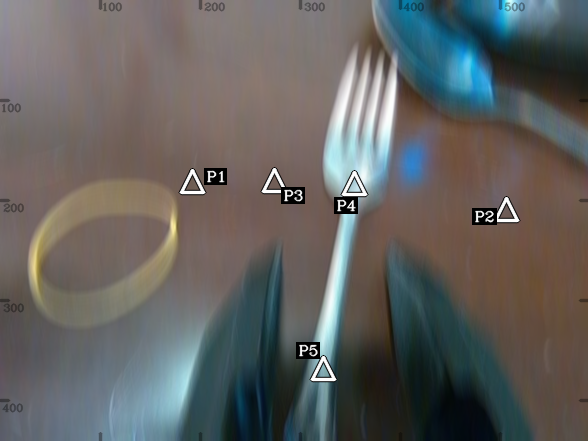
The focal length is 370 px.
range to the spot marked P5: 9 centimeters
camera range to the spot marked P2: 13 centimeters
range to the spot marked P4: 12 centimeters
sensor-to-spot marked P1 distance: 13 centimeters
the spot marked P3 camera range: 13 centimeters
